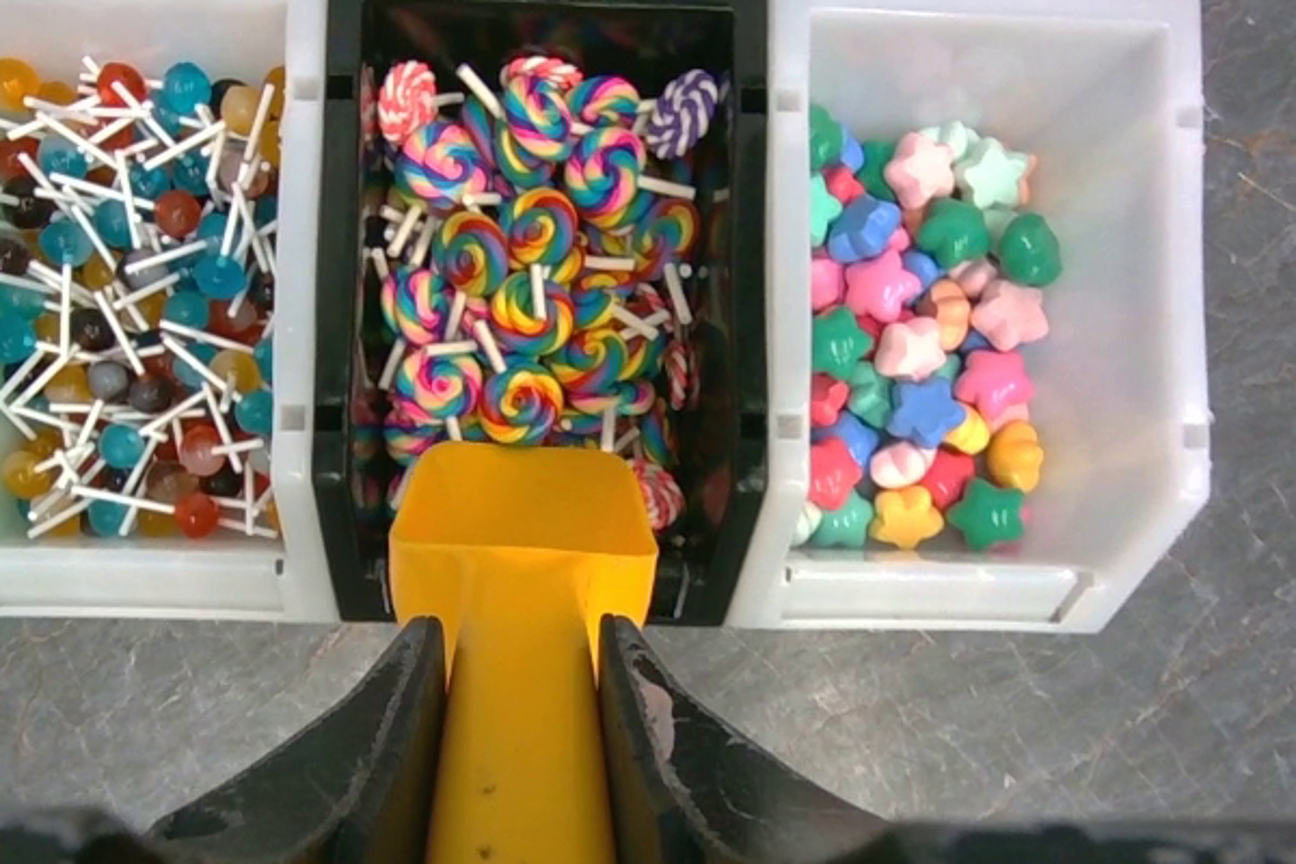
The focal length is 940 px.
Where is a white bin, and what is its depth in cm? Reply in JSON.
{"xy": [1061, 74], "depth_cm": 27.5}
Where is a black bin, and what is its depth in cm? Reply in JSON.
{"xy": [368, 48], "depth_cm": 25.6}
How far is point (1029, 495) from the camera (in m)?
0.311
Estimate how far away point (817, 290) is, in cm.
30.6
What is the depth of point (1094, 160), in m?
0.281
